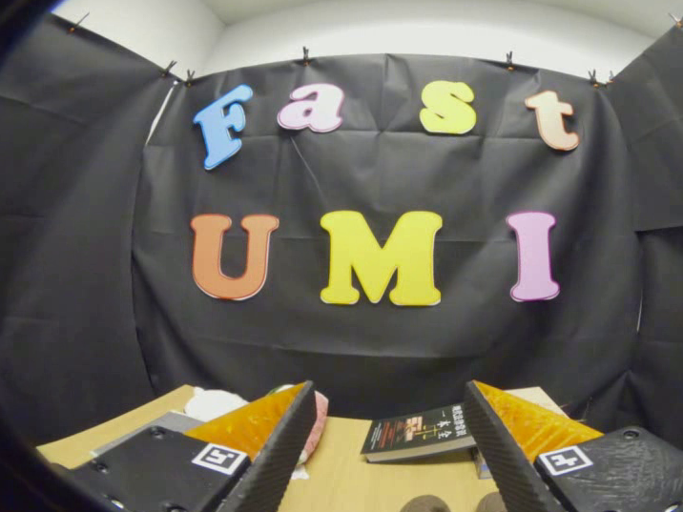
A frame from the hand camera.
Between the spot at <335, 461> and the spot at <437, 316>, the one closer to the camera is the spot at <335, 461>.
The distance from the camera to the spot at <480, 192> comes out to eighty-four centimetres.
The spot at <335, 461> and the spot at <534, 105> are one hundred thirty-seven centimetres apart.
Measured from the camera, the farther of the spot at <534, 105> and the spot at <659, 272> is the spot at <534, 105>.
